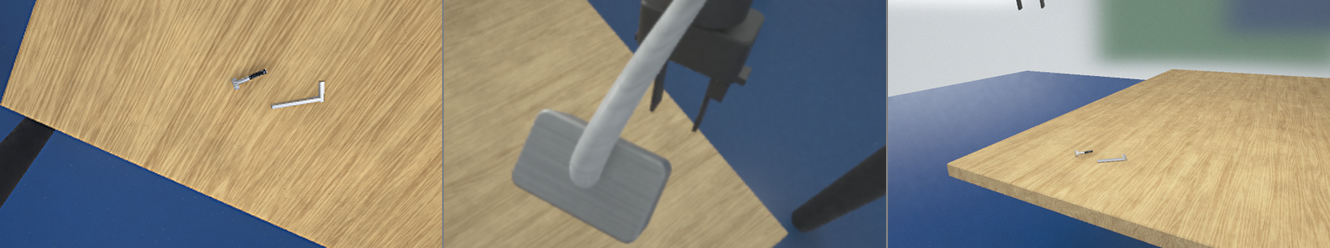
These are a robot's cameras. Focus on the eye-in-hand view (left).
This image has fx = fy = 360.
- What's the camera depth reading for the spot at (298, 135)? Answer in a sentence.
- The spot at (298, 135) appears at a camera distance of 0.453m.
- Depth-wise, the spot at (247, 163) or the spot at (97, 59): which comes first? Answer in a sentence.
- Of the two, the spot at (247, 163) and the spot at (97, 59), the one nearest the camera is the spot at (97, 59).
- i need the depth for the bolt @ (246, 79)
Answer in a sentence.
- The range from the camera to the bolt @ (246, 79) is 0.406m.
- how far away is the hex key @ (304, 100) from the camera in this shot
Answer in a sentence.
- Measured from the camera, the hex key @ (304, 100) is 0.430m away.
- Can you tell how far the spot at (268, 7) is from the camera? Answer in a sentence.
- The spot at (268, 7) is at a depth of 0.391m.
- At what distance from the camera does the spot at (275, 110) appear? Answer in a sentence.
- The spot at (275, 110) lies at roughly 0.436m from the camera.
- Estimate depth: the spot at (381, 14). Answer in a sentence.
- In camera coordinates, the spot at (381, 14) has a depth of 0.412m.
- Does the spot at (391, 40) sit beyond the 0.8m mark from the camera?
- No
